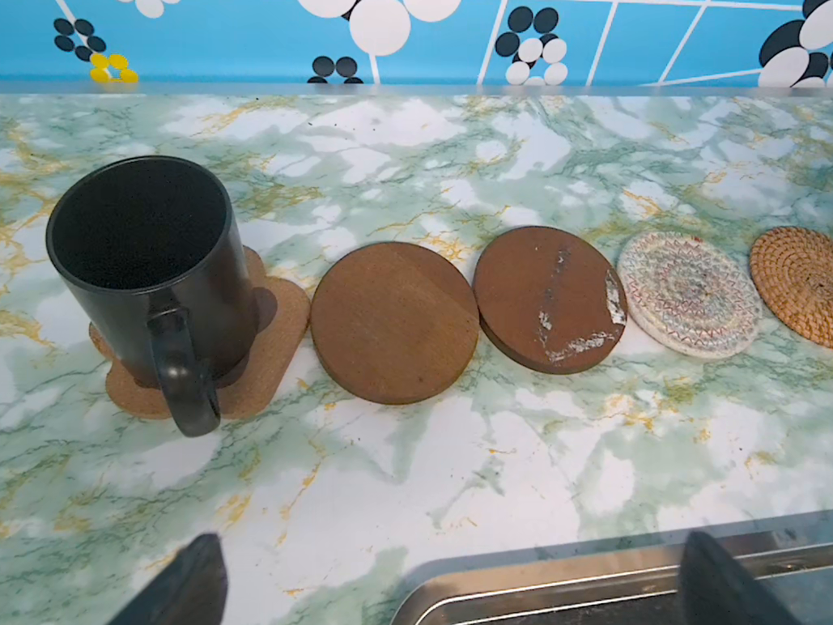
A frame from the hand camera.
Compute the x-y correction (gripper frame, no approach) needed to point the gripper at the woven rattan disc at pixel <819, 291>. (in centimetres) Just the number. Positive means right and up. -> (28.9, -12.8)
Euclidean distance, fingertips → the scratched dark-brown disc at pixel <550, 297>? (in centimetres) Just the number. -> 29.2
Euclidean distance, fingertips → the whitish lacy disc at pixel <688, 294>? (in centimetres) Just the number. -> 35.2
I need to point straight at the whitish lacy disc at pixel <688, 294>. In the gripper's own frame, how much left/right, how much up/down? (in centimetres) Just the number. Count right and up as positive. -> (17.9, -11.9)
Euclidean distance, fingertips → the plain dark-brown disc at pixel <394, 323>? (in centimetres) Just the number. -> 25.9
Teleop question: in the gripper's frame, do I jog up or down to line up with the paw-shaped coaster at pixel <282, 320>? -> down
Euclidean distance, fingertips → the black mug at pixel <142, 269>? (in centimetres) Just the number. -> 28.5
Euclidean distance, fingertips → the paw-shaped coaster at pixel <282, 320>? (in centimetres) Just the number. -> 27.5
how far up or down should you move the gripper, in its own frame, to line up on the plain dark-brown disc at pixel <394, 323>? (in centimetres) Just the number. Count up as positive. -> -11.0
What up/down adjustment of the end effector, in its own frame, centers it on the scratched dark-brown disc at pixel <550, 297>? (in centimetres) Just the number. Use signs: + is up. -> -10.9
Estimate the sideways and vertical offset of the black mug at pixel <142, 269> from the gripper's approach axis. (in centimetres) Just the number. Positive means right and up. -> (-17.4, -6.3)
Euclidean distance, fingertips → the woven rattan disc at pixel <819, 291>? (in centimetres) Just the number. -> 43.3
